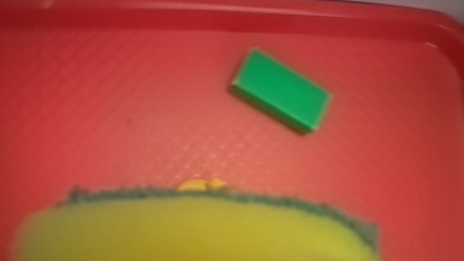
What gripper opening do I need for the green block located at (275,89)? 3.0 centimeters
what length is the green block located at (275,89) 6.0 centimeters
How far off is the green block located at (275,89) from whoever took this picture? 24.7 centimeters
